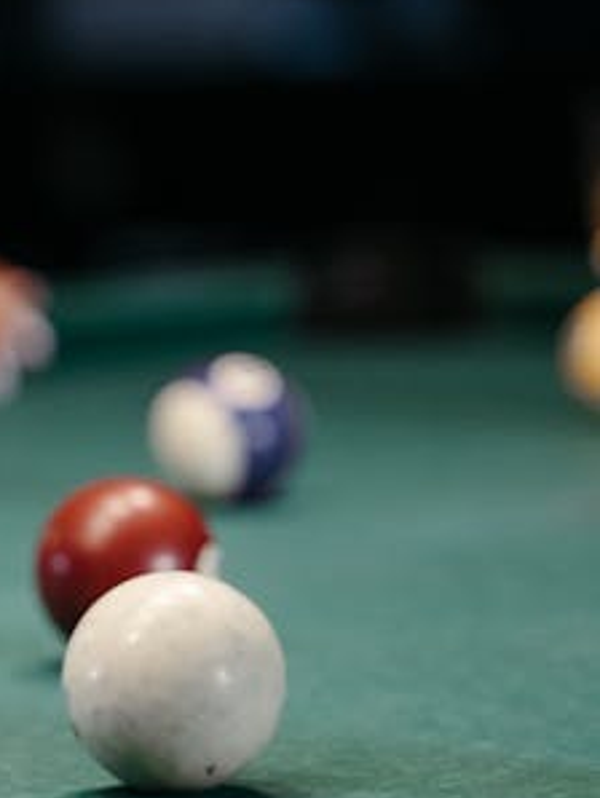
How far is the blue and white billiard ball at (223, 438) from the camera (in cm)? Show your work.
Edge pixels: (146, 428), (302, 428)
Real span: about 6.1 cm
Span in the image = 302 - 146 = 156 px
Focal length: about 4430 px
Depth = focal length * real span / span in the image = 4430 * 6.1 / 156 = 173.2 cm
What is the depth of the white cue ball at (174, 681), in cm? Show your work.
Edge pixels: (61, 681), (287, 681)
Real span: about 6.1 cm
Span in the image = 287 - 61 = 226 px
Depth = focal length * real span / span in the image = 4430 * 6.1 / 226 = 119.6 cm
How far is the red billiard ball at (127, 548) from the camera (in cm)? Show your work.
Edge pixels: (37, 598), (201, 513)
Real span: about 5.8 cm
Span in the image = sqrt((201 - 37)^2 + (598 - 513)^2) = 185 px
Depth = focal length * real span / span in the image = 4430 * 5.8 / 185 = 138.9 cm
